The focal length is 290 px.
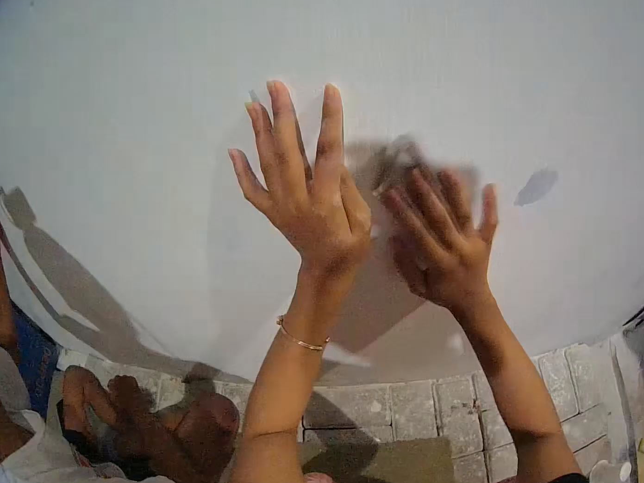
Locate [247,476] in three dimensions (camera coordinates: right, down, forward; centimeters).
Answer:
(-9.1, 25.6, 22.6)

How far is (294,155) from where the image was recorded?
185mm

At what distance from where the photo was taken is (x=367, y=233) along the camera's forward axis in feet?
0.72

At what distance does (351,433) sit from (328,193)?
612mm

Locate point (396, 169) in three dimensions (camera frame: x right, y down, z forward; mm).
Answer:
(57, -57, 212)

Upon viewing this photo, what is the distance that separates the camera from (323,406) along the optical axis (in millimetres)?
607

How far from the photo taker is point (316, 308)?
0.25m

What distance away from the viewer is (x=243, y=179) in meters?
0.22

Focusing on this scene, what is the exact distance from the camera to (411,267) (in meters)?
0.26

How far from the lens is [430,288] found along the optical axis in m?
0.26

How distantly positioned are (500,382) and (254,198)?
319 millimetres

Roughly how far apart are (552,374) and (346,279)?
2.460 ft

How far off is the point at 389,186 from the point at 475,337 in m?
0.19

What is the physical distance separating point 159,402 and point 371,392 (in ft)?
2.00

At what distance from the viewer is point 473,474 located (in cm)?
41.9

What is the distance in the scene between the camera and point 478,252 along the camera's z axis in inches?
9.51

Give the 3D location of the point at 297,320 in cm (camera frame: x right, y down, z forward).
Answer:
(-2.4, 7.4, 26.2)
